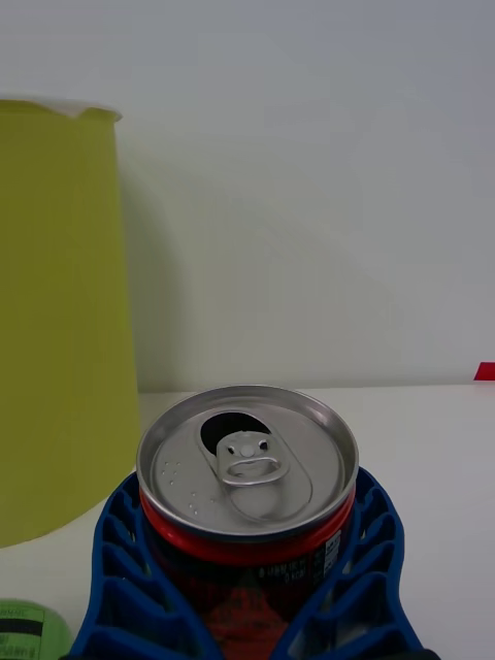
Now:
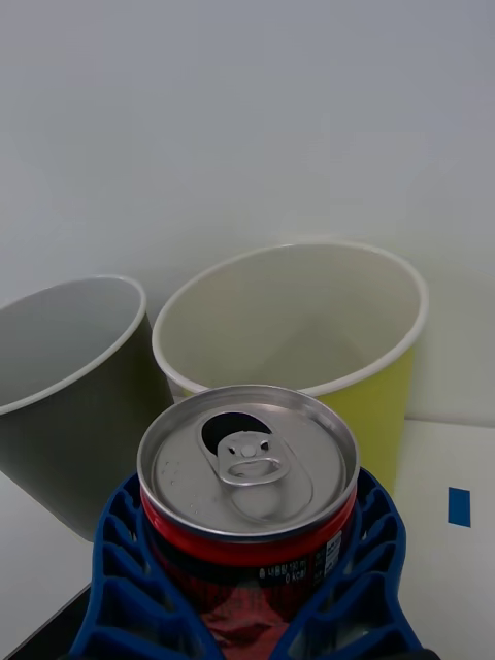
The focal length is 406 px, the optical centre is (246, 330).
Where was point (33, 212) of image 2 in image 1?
out of view
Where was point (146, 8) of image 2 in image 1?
out of view
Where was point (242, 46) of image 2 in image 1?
out of view
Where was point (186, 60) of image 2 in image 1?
out of view
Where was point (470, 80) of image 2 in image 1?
out of view
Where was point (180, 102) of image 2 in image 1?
out of view
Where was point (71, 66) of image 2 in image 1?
out of view
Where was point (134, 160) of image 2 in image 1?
out of view
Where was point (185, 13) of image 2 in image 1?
out of view
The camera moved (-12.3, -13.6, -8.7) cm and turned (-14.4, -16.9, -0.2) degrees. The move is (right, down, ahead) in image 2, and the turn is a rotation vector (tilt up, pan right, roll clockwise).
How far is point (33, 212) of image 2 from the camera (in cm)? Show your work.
Match in image 1: out of view, so can't triangulate
Depth by eye ~ 48.8 cm
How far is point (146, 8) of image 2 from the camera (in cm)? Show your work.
Match in image 1: out of view, so can't triangulate
Depth by eye ~ 31.1 cm
